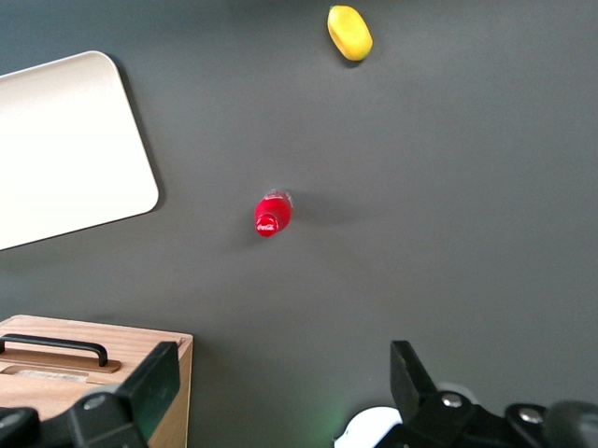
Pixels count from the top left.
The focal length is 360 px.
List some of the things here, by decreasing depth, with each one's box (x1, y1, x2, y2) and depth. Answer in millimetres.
white tray: [0, 51, 159, 250]; 585 mm
yellow mango: [327, 5, 373, 61]; 516 mm
wooden box: [0, 315, 192, 448]; 498 mm
red Coca-Cola bottle: [254, 189, 292, 237]; 490 mm

